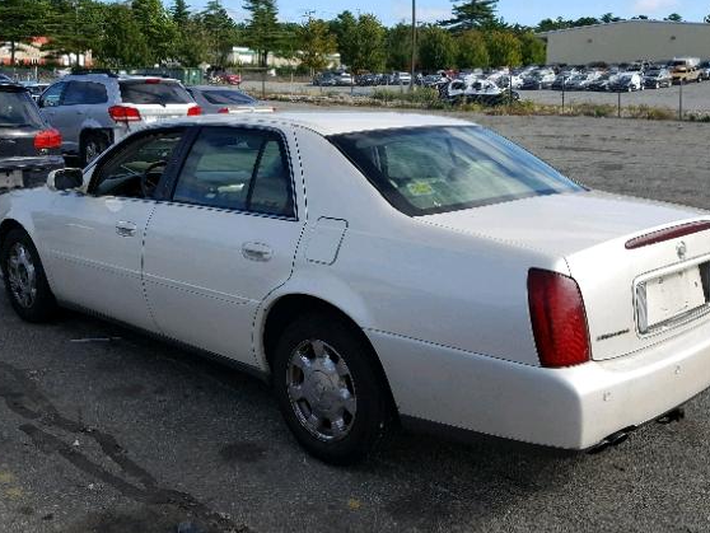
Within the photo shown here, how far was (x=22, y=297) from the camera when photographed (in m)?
5.91

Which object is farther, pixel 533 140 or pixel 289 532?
pixel 533 140

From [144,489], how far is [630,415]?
76.7 inches

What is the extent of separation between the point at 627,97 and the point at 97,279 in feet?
174

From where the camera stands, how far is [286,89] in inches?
2634

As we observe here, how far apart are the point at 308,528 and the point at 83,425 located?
151 centimetres

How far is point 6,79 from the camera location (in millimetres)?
9548

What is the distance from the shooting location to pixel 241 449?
4008 millimetres

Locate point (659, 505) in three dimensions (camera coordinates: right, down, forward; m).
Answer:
(1.20, 0.94, 3.44)

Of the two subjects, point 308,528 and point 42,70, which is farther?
point 42,70

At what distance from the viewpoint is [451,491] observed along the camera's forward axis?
358cm

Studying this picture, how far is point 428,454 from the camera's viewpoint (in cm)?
393

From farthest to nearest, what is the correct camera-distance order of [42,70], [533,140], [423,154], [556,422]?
[42,70] > [533,140] > [423,154] > [556,422]

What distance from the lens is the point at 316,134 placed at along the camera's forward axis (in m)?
4.04

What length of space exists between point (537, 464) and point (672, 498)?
58cm

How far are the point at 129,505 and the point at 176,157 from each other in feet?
6.33

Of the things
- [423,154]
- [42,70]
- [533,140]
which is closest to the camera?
[423,154]

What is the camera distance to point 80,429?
4222 millimetres

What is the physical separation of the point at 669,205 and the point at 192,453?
2.43 metres

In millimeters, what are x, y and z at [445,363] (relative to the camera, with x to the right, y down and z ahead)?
(337, 358, 3246)

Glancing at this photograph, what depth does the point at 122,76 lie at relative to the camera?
14548 mm

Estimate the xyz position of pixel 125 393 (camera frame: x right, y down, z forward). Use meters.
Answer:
(-1.22, 0.68, 4.69)

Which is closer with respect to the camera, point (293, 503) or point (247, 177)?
point (293, 503)
